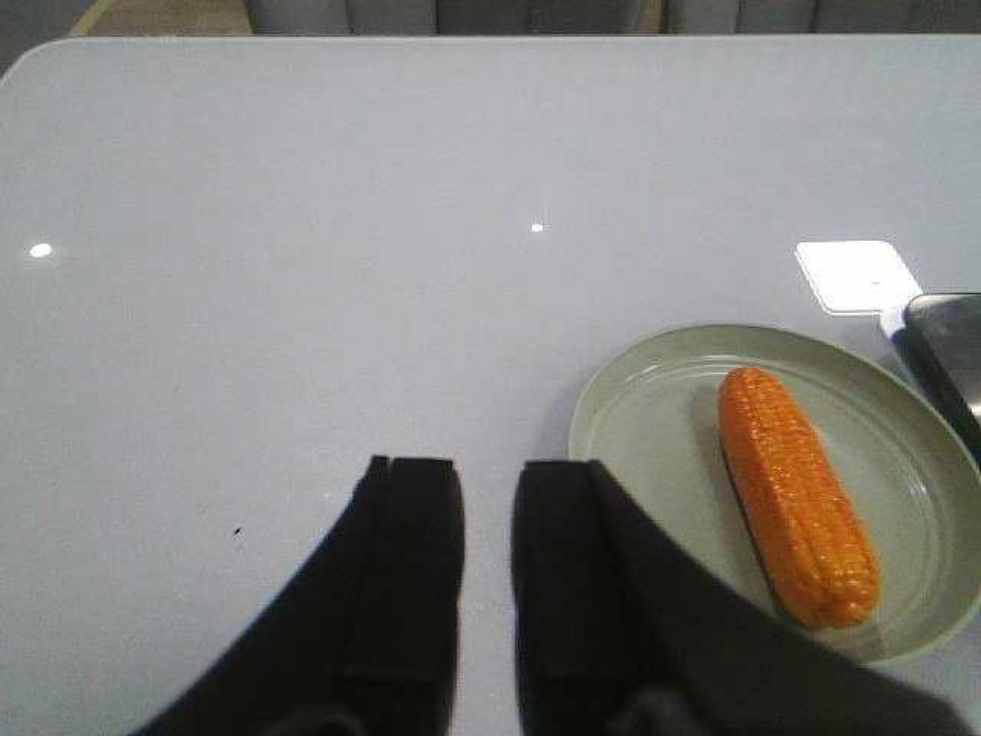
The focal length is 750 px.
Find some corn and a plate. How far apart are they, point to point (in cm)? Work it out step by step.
Corn: pixel (813, 540), depth ≈ 31.4 cm
Plate: pixel (646, 420), depth ≈ 40.5 cm
Gap in the image plane ≈ 6.3 cm
Depth gap = 40.5 - 31.4 = 9.1 cm
Straight-line distance = √(gap in the image plane² + depth gap²) = √(6.3² + 9.1²) = 11.1 cm
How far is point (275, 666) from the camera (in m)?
0.07
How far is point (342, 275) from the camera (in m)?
0.51
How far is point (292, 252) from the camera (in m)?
0.53
